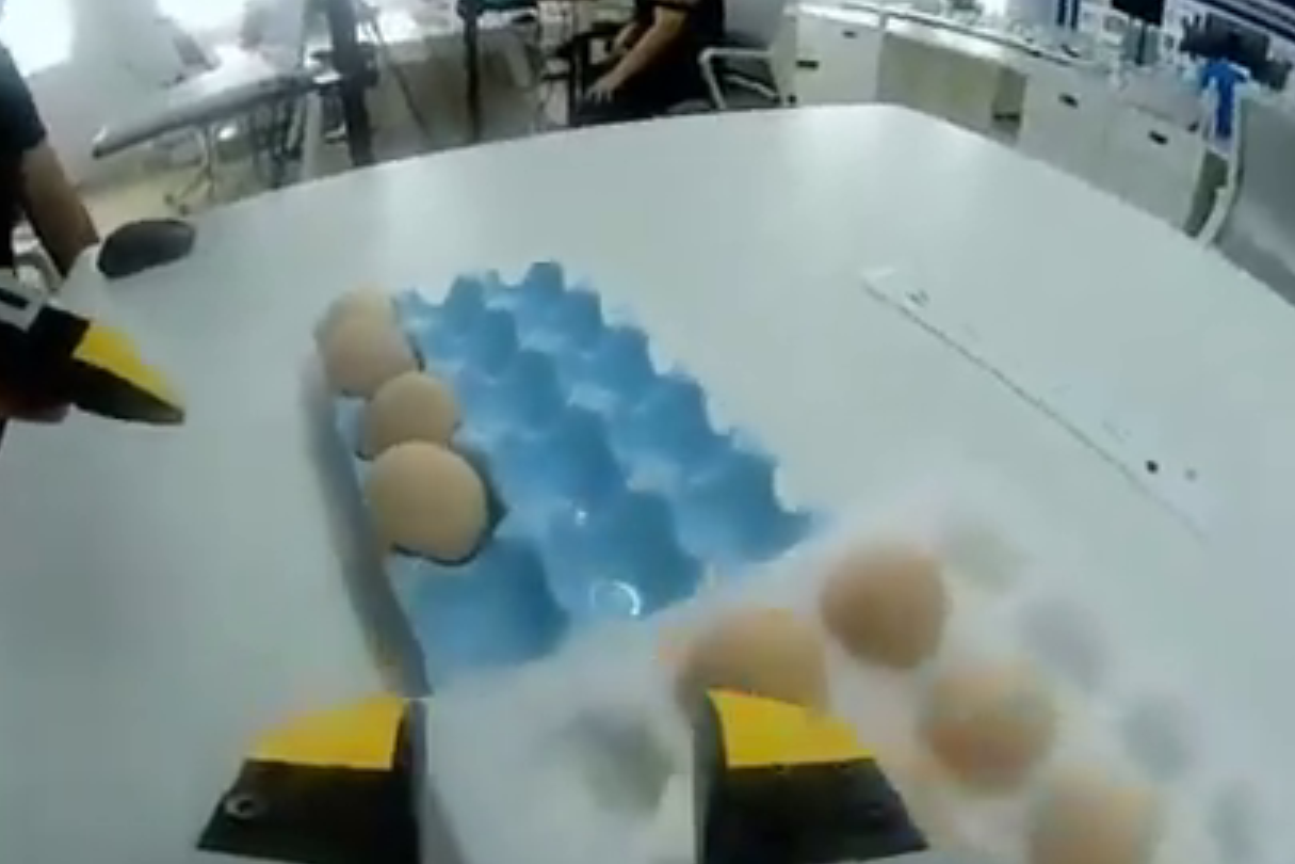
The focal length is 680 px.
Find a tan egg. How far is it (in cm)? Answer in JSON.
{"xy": [426, 494], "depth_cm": 21.7}
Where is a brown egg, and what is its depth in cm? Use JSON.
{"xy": [887, 590], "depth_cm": 17.9}
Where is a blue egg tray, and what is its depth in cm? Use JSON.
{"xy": [631, 500], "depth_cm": 23.6}
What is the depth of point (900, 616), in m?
0.174
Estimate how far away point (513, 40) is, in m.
1.957
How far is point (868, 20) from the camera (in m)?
2.661
